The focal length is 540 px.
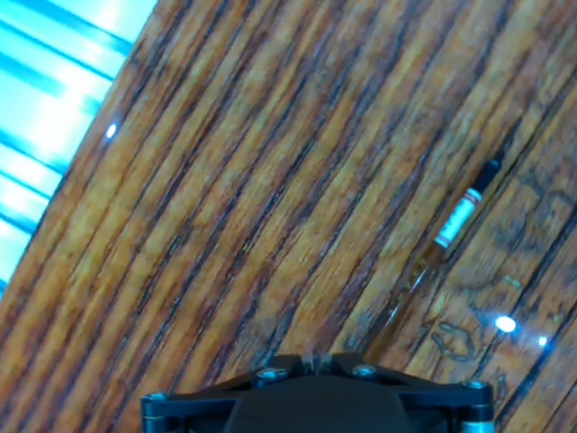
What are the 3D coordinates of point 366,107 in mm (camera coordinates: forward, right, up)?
(321, 46, 65)

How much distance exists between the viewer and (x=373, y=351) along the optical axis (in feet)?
1.036

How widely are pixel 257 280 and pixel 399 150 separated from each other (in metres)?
0.114

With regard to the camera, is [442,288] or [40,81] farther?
[40,81]

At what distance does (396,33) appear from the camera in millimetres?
321

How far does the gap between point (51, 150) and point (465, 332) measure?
27.0 cm

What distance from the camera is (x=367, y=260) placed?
0.318 meters

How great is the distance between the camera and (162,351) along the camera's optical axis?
32.8cm

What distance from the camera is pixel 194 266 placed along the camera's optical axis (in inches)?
12.90

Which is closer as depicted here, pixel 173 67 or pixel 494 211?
pixel 494 211

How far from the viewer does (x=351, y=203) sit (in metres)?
0.320

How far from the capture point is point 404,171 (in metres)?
0.318

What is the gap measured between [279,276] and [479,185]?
5.04 inches

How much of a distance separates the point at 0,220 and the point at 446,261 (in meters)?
0.269

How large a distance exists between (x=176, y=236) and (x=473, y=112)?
19.1 centimetres

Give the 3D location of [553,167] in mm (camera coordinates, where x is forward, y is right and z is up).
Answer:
(309, 154, 28)

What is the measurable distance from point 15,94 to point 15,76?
11 mm

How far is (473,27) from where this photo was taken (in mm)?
317

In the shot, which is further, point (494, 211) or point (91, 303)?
point (91, 303)

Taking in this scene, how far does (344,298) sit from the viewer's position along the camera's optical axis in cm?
31.9

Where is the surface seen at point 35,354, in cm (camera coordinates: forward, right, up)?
(33.5, -15.1, -8.2)
